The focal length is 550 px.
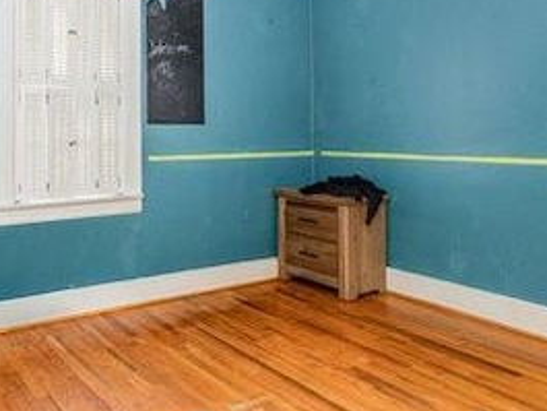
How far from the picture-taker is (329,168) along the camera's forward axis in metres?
5.05

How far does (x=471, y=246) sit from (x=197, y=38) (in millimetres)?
2549

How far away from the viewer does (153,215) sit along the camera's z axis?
411 centimetres

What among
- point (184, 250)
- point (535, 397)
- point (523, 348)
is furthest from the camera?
point (184, 250)

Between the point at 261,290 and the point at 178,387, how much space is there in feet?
5.92

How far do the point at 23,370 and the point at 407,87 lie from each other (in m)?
3.34

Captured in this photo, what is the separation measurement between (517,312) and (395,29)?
87.1 inches

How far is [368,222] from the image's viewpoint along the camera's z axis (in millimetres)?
4414

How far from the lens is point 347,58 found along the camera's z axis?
476cm

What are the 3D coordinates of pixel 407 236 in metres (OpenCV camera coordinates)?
(1.00, 0.21, 4.49)

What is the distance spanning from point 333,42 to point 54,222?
9.33 ft

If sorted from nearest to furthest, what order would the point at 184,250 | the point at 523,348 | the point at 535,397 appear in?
the point at 535,397 → the point at 523,348 → the point at 184,250

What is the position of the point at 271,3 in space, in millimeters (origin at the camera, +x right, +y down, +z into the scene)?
(-36, -1797, 4713)

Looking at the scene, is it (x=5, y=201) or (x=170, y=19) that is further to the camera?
(x=170, y=19)

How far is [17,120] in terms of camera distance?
3361mm

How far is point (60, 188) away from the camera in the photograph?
3.63m

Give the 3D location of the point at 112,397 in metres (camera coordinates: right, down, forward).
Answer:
(-0.79, 0.91, 2.68)

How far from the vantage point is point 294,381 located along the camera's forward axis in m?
2.97

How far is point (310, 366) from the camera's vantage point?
316 cm

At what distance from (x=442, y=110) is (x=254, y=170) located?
156 centimetres

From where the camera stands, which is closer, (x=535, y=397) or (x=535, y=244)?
(x=535, y=397)

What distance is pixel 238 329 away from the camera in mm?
3663

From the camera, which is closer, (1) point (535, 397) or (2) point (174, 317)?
(1) point (535, 397)
